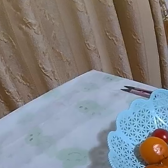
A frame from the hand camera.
When the table at x=53, y=136 and the cream curtain at x=11, y=19 are compared by distance to the camera, the closer is the table.
Pixel x=112, y=165 sits 184 mm from the camera.
For pixel x=33, y=26 versus pixel x=79, y=52, the deeper object is pixel x=79, y=52.
From the lens, pixel x=17, y=47 is about 709 mm away.
Relative to the camera, pixel x=74, y=130 sits at a depth of 360 mm.
The range from the camera to pixel x=55, y=151 is 321 mm.
The estimated distance from the table at x=53, y=136 to the cream curtain at x=11, y=19 is 510 mm.
